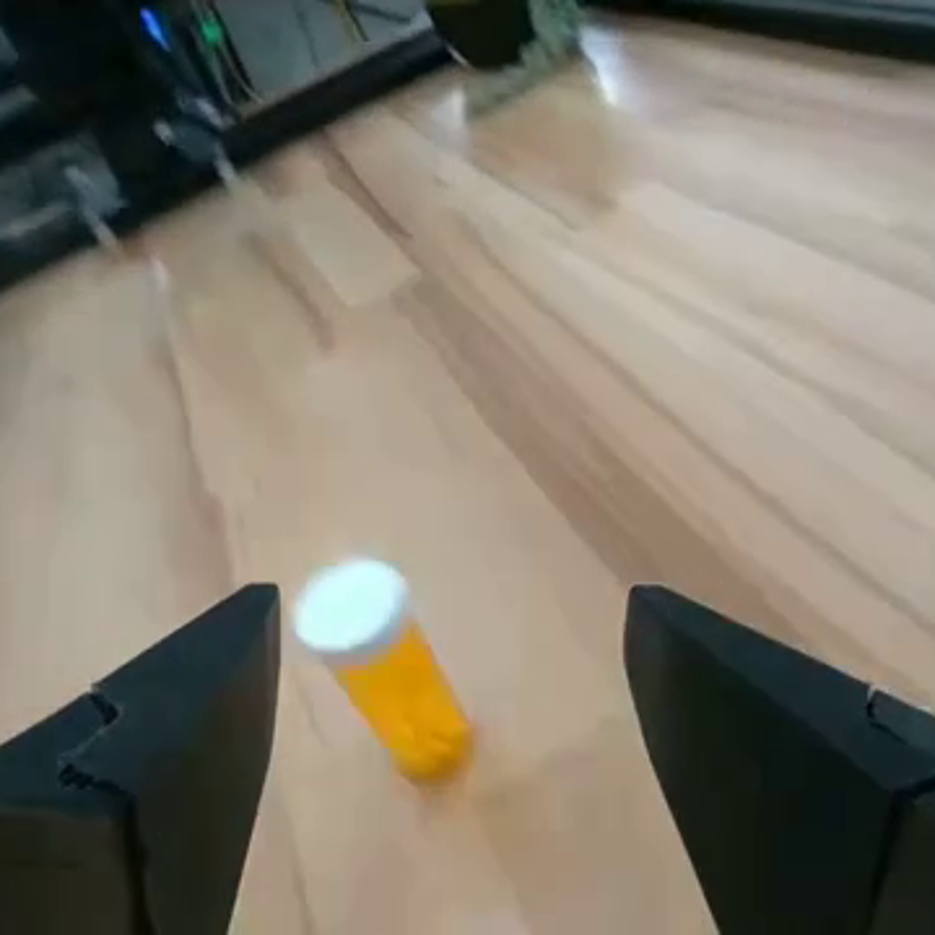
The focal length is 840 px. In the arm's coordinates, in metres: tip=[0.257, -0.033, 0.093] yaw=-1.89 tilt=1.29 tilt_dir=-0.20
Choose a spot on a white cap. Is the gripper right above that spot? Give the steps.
White cap: at (349, 606)
Going straight down, the gripper lands: below the image
Error right in the image ≈ -0.038 m
Error up in the image ≈ 0.056 m
Image right, in the arm's axes = (cos(yaw), sin(yaw)) = (cos(-1.89), sin(-1.89)) = (-0.314, -0.949)
Image up, in the arm's axes = (-sin(yaw), cos(yaw)) = (0.949, -0.314)
Move = error right · image right + error up · image up = -0.038 · (-0.314, -0.949) + 0.056 · (0.949, -0.314) = (0.065, 0.018) m
New position = tip + move = (0.257, -0.033) + (0.065, 0.018) = (0.322, -0.015) m
Distance to move = √(0.065² + 0.018²) = 0.067 m
Lined up (within 0.02 m)? 0.067 ≥ 0.02, so no
